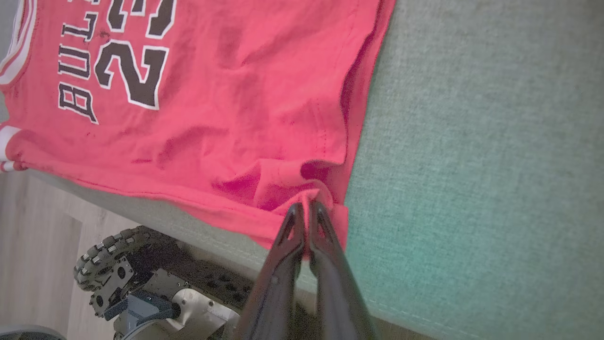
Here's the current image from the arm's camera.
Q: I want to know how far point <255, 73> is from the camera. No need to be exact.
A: 16 cm
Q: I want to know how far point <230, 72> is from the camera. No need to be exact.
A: 16 cm
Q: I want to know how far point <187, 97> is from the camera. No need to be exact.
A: 18 cm
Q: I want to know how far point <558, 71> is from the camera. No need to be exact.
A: 10 cm
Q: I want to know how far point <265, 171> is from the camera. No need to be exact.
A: 14 cm
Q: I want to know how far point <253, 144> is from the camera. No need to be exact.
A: 16 cm
